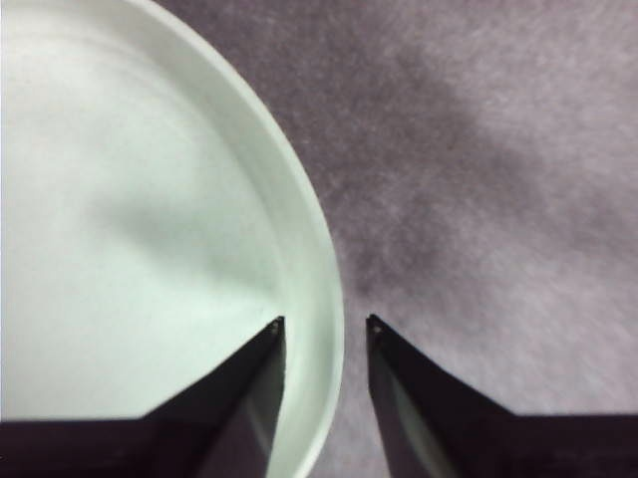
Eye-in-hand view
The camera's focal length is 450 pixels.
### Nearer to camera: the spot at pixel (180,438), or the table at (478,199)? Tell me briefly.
It looks like the spot at pixel (180,438) is nearer.

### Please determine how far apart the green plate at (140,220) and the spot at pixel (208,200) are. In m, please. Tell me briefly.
That's roughly 0.027 m.

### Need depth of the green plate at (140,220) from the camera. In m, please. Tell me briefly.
The green plate at (140,220) sits about 0.157 m away.

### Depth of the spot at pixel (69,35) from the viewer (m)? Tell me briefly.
Looks like 0.137 m.

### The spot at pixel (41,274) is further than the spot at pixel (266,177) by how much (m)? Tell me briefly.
Roughly 0.033 m farther from the camera.

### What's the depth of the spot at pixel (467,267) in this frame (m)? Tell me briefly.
Its depth is about 0.150 m.

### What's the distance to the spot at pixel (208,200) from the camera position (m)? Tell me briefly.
It's roughly 0.150 m from the lens.

